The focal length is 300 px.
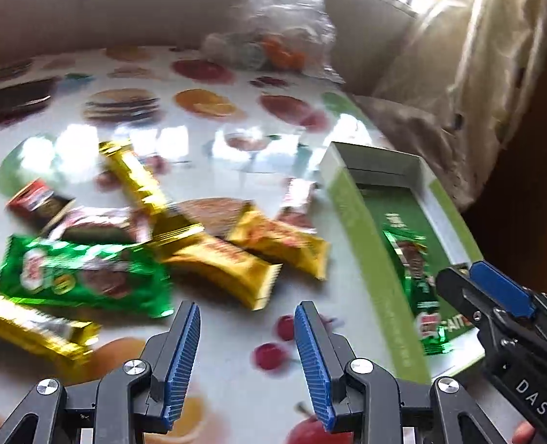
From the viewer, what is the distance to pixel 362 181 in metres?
0.326

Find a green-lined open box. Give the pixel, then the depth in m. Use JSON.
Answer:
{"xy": [349, 210], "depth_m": 0.263}

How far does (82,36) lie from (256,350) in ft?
1.860

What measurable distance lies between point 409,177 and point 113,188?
34.4cm

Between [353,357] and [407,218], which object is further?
[407,218]

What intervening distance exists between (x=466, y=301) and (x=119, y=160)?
261mm

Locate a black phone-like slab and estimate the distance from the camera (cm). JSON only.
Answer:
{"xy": [4, 103], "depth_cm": 23.8}

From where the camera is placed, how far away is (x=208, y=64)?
0.430m

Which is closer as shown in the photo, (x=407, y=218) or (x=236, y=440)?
(x=236, y=440)

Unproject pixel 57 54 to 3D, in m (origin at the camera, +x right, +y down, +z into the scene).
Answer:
(-0.361, -0.298, 0.354)

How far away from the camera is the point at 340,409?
0.066 metres

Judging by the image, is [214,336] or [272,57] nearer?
[214,336]

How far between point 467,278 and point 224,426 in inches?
6.43

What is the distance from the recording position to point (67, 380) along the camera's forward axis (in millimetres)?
126

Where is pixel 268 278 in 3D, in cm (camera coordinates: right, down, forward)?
(-0.3, 3.8, 20.0)

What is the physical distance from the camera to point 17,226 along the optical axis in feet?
0.562

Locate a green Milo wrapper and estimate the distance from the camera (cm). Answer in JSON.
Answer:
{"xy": [417, 278], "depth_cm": 23.9}

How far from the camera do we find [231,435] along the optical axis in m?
0.142

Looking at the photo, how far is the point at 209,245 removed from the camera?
0.654ft

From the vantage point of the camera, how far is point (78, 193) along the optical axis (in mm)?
209
